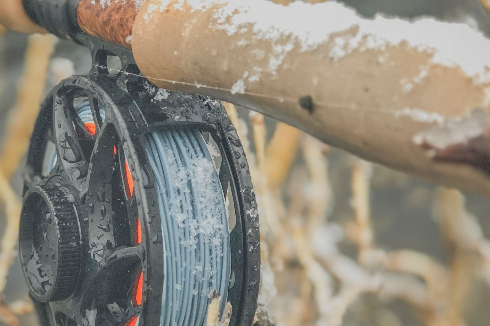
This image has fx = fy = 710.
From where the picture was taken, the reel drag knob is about twenty centimetres away.
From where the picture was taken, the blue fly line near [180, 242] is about eighteen centimetres away.
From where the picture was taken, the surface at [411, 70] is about twelve centimetres away.
